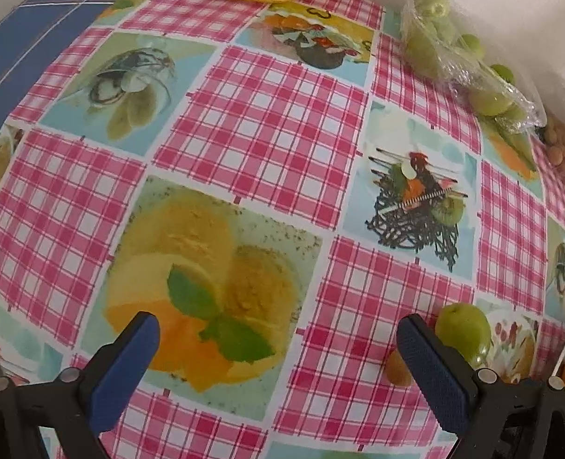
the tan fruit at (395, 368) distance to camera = 0.139 m.
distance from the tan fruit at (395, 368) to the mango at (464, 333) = 0.047 m.
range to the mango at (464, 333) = 0.136 m.
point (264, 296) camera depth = 0.154 m.
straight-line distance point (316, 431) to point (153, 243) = 0.145 m.
